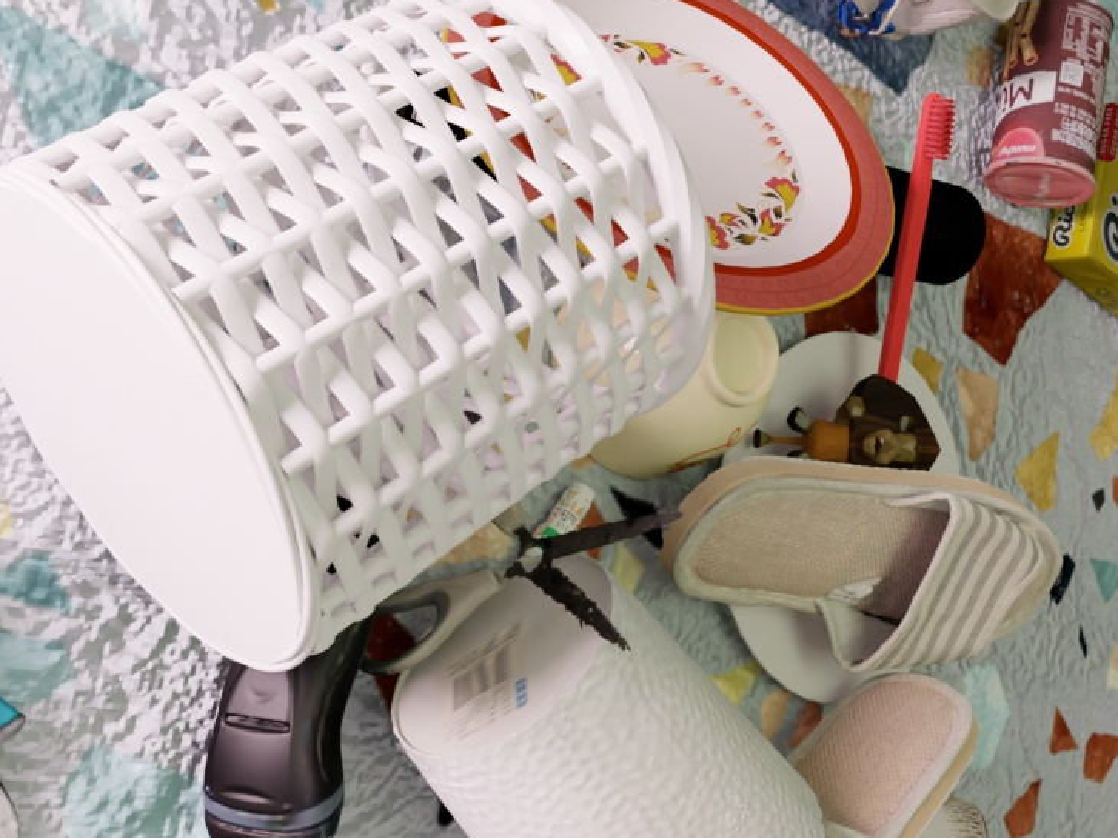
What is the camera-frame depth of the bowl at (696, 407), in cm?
69.2
